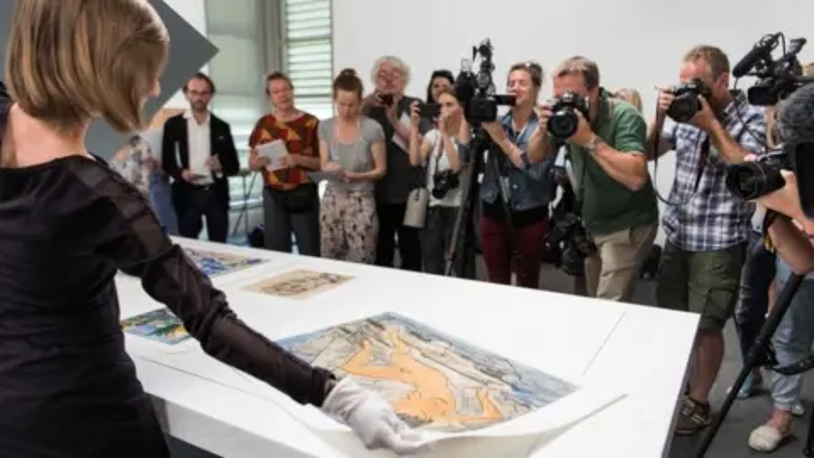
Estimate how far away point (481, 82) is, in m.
2.035
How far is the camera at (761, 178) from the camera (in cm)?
112.0
